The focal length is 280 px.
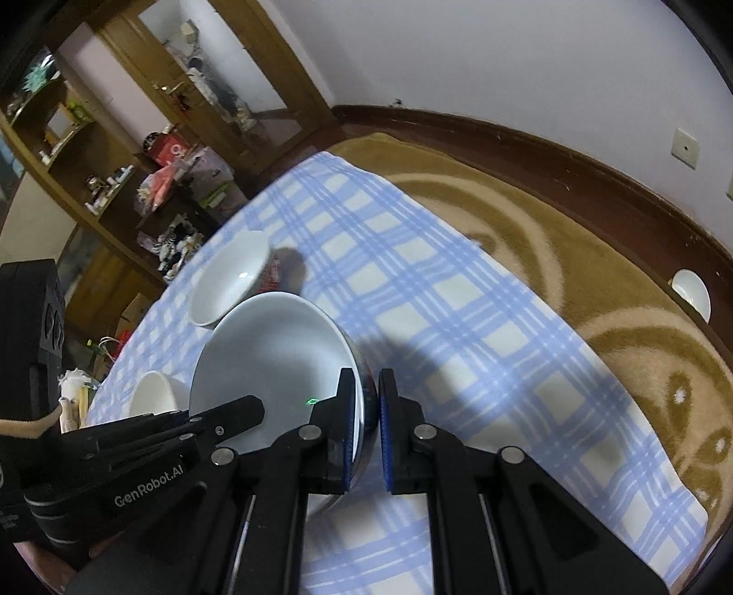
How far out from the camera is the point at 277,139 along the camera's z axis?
5.777ft

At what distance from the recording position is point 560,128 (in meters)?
0.632

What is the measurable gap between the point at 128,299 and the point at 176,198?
2.090ft

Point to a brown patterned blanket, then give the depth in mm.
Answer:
[596,284], 162 mm

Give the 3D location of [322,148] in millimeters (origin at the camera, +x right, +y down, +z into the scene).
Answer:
(-276, -949, 1614)

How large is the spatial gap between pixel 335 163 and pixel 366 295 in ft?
0.907

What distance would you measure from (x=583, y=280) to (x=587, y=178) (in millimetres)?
820

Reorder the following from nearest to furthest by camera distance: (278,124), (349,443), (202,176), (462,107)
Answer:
(349,443), (462,107), (202,176), (278,124)

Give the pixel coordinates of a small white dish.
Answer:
[692,293]

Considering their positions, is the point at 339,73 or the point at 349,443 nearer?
the point at 349,443

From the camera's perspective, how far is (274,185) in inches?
16.90

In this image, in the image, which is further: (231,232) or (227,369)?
(231,232)

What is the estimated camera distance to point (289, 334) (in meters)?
0.156

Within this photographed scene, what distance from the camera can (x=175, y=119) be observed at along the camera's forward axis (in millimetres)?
1203

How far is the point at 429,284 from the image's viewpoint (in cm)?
21.6

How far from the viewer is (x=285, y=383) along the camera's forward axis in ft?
0.537

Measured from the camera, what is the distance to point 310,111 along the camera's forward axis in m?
1.697

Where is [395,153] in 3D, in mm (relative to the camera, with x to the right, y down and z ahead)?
(41, -202, 362)

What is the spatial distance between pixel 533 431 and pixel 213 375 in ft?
0.632
